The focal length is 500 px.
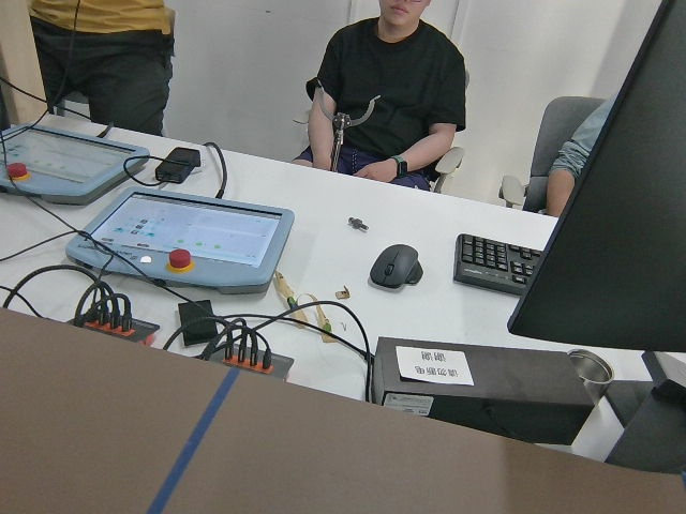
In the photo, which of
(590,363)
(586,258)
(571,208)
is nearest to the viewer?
(571,208)

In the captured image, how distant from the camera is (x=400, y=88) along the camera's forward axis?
1573 millimetres

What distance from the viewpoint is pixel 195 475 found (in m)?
0.368

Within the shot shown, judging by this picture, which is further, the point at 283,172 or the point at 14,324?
the point at 283,172

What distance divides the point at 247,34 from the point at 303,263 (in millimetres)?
1743

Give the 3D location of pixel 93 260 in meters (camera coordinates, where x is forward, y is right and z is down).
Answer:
(0.685, -0.346, 0.007)

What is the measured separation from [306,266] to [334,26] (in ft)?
5.347

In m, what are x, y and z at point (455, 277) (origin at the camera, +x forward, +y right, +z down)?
(0.803, 0.179, 0.037)

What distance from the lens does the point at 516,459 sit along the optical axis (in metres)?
0.413

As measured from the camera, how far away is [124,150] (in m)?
0.978

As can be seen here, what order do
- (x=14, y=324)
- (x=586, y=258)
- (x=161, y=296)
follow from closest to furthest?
(x=586, y=258), (x=14, y=324), (x=161, y=296)

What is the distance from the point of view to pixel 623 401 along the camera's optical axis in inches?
24.20

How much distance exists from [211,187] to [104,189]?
18.7 centimetres

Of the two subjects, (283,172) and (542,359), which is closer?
(542,359)

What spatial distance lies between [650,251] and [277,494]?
366mm

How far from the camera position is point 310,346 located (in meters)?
0.638

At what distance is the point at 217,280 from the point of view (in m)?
0.676

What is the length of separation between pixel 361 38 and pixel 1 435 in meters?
1.509

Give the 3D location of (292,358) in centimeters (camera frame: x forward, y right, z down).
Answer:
(59.6, -6.3, 12.4)

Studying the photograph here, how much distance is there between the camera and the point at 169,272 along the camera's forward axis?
0.679 meters

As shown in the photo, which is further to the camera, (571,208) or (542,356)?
(542,356)

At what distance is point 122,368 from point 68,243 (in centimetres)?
35.2

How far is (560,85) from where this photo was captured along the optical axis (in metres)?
2.032
